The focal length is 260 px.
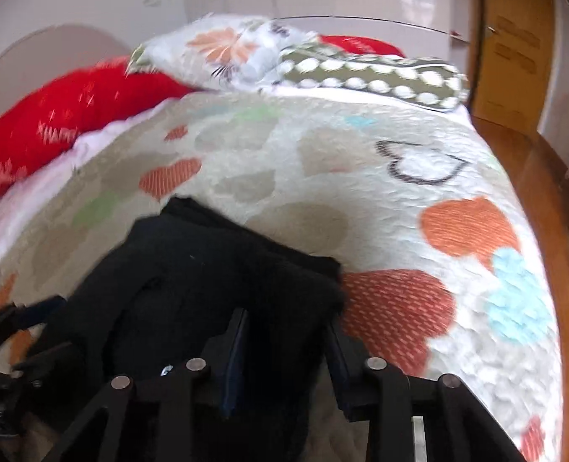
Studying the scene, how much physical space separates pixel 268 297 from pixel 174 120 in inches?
18.18

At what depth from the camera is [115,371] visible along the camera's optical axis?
0.10 m

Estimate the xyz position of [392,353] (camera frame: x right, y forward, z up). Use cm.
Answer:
(6.7, 13.6, -7.4)

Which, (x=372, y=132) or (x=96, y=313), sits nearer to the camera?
(x=96, y=313)

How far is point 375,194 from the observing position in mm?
236

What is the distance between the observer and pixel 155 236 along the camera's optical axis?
0.529 ft

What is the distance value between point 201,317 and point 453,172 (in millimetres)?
300

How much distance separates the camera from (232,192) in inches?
10.63

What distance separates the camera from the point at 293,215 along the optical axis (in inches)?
8.97

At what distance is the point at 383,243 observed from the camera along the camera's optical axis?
192 mm

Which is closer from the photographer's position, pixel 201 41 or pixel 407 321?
pixel 407 321

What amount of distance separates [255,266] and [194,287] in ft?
0.12

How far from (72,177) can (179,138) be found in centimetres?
24.8

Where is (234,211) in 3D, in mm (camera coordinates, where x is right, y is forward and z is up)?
(-48, 245, 19)

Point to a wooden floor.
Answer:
(561, 229)

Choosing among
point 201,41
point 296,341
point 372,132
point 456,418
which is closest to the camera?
point 456,418

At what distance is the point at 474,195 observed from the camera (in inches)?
8.80

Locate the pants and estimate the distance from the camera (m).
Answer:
(200, 279), 0.133 m

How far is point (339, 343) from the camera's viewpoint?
0.09m
